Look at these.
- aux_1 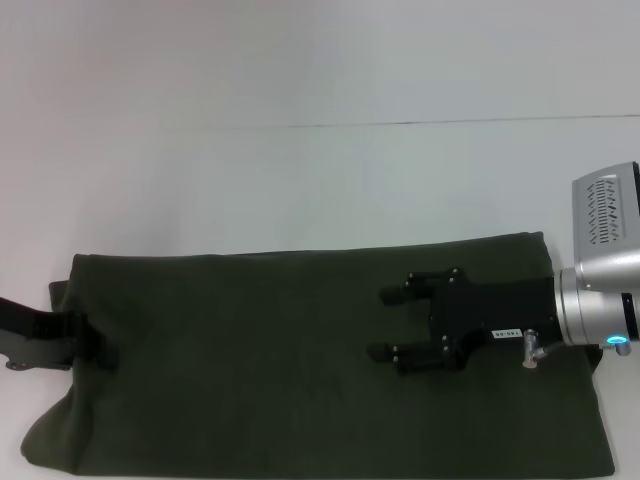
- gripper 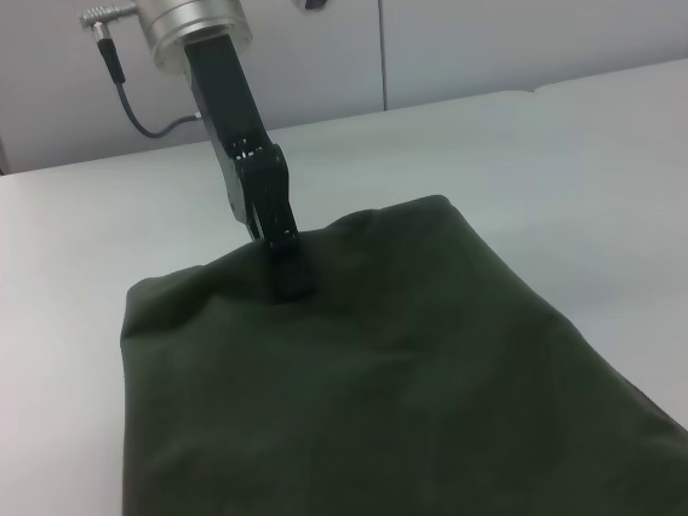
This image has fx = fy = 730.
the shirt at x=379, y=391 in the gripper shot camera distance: 36.3 cm
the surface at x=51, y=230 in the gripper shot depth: 58.8 cm
